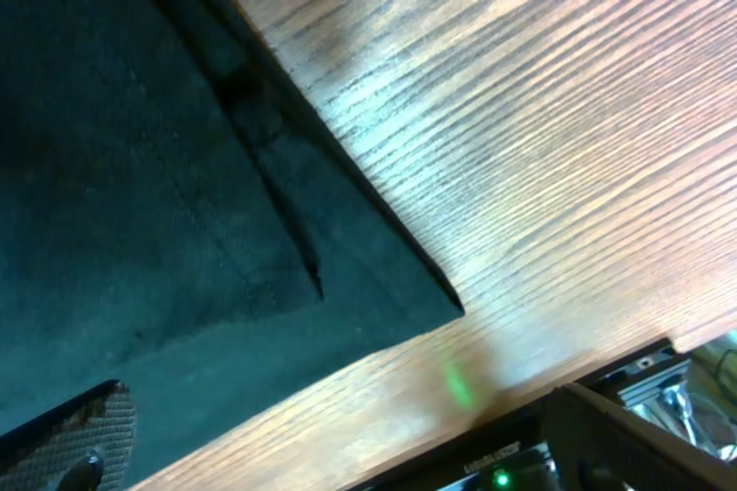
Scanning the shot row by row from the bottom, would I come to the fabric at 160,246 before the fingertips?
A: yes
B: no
B
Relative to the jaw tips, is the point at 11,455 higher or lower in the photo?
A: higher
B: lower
B
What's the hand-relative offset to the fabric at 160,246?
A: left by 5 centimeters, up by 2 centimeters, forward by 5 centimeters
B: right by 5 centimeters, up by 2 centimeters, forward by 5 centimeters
A
